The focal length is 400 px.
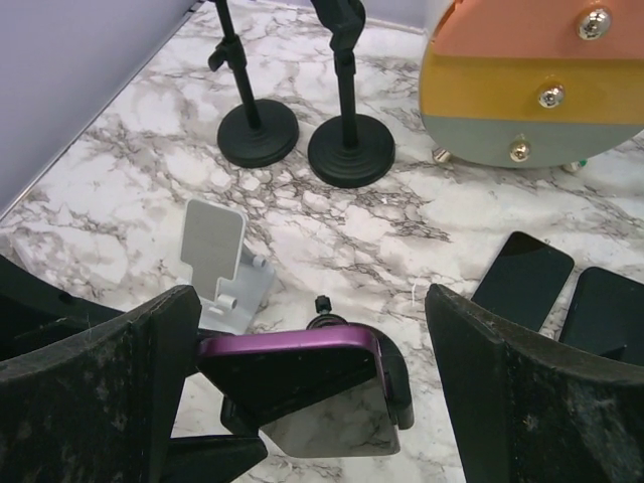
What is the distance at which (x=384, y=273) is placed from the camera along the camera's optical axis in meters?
0.434

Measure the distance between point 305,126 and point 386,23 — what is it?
244 mm

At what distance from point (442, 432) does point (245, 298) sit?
236 millimetres

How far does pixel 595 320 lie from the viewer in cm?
37.8

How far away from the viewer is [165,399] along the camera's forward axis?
0.391 feet

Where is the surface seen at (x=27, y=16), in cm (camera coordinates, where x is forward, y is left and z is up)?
(52.2, 39.7, 30.4)

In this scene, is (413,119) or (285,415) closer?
(285,415)

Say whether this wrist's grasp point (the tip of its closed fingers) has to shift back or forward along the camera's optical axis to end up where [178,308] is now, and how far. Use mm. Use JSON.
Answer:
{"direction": "back", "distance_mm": 19}

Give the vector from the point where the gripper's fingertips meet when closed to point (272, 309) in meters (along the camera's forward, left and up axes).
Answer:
(0.280, 0.052, -0.051)

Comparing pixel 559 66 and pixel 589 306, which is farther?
pixel 589 306

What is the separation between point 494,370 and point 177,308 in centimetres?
9.6

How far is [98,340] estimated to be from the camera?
3.59 inches

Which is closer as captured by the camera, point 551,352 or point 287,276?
point 551,352

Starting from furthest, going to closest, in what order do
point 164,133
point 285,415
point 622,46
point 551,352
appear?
point 164,133, point 622,46, point 285,415, point 551,352

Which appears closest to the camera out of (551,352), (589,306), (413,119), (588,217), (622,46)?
(551,352)

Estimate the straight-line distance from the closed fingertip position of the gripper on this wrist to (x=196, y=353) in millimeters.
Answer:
49

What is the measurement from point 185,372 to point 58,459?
6.2cm

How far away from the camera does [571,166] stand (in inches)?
18.07

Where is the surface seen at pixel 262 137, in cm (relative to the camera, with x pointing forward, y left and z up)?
(52.0, 8.3, 14.1)

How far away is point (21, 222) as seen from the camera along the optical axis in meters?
0.522

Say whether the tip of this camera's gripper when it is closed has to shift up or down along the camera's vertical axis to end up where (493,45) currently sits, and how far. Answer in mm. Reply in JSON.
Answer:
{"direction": "up", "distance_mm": 180}

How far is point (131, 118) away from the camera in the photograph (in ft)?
1.936

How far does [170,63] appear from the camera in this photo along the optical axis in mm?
637

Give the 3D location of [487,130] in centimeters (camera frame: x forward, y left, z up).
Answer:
(41.0, -17.0, 11.9)

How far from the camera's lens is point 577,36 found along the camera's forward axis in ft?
0.977

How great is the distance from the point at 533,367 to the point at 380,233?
0.386m

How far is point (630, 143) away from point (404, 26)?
0.363 m
